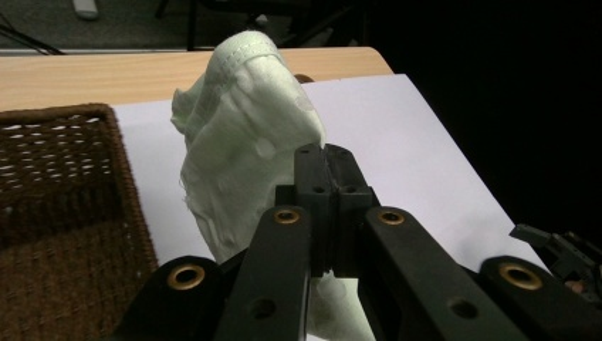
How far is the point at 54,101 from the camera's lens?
0.324 meters

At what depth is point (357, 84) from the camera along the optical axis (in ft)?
1.803

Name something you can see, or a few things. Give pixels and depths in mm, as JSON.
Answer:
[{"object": "cloth", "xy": [242, 134], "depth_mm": 138}]

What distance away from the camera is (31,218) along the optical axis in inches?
10.41

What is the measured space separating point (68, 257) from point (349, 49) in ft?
1.895

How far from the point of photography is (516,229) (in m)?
0.410

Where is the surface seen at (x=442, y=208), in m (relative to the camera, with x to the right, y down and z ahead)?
(0.228, 0.060, 0.497)

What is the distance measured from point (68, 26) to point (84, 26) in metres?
0.048

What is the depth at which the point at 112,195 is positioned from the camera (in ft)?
0.978

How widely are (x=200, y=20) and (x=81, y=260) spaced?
134.2cm

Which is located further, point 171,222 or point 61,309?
point 171,222

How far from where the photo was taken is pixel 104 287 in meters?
0.263

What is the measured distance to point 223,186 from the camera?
0.515 ft

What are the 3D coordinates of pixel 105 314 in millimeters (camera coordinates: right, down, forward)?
(-163, 120, 255)

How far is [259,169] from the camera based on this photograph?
0.463 feet

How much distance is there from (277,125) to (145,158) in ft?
0.830

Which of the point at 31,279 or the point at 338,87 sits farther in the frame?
the point at 338,87

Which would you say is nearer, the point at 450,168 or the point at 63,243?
the point at 63,243
